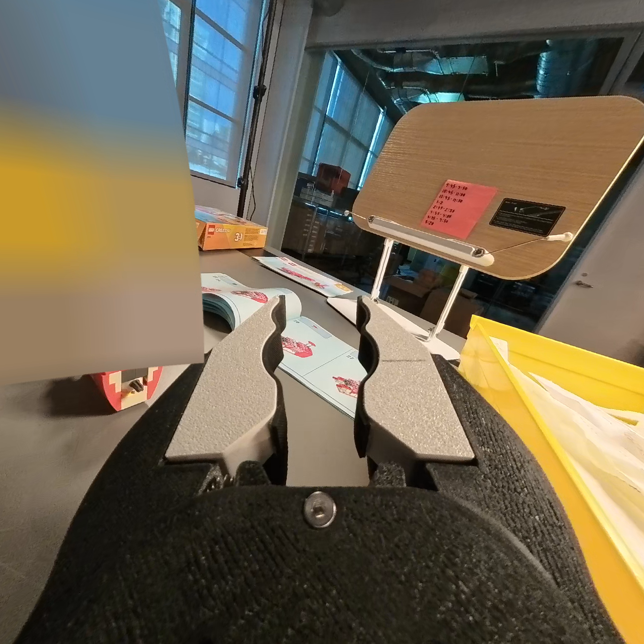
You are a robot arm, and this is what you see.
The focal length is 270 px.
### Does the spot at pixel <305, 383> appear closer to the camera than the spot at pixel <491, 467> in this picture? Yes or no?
no

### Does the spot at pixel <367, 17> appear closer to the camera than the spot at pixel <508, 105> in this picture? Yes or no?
no

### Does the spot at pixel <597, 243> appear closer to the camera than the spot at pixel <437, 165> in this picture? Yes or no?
no

